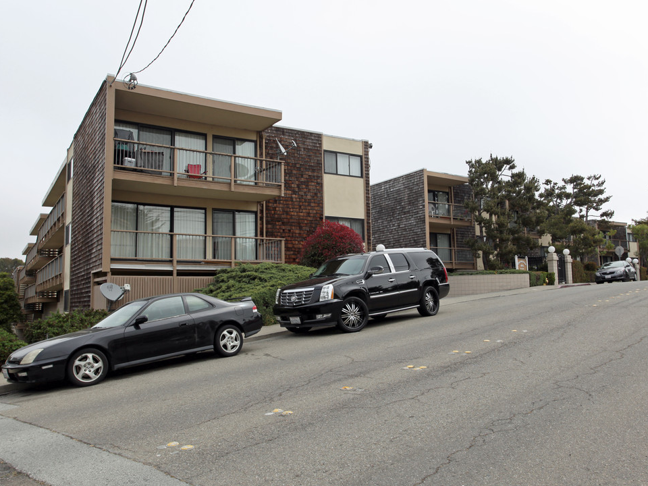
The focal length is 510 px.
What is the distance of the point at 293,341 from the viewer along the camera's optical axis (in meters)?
11.3

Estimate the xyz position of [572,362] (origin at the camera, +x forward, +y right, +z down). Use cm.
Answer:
(714, 356, 171)

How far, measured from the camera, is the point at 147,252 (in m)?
17.1

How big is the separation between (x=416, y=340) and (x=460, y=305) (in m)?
7.38

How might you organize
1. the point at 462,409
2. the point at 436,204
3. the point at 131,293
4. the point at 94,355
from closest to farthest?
the point at 462,409, the point at 94,355, the point at 131,293, the point at 436,204

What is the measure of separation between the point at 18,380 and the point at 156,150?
35.4ft

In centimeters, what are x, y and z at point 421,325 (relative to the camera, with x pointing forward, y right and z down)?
(1188, 229, 194)

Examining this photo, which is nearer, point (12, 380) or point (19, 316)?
point (12, 380)

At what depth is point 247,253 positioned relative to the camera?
1886cm

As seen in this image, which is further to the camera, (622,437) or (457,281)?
(457,281)

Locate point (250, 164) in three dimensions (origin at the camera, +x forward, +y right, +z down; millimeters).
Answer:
(19577, -2786, -3003)

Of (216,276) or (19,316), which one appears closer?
(216,276)

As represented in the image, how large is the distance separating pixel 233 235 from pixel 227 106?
4.51 meters

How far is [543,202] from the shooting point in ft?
97.2

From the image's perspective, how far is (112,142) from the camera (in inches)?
638

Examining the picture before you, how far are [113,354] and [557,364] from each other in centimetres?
709

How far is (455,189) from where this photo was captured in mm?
31857

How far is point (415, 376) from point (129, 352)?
506 centimetres

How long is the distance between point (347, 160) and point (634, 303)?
43.0ft

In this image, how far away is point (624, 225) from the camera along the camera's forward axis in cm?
5443

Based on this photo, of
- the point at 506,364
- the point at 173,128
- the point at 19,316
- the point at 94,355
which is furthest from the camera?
the point at 19,316

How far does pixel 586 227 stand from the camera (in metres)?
36.3

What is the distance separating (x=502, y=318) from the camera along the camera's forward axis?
39.4 feet
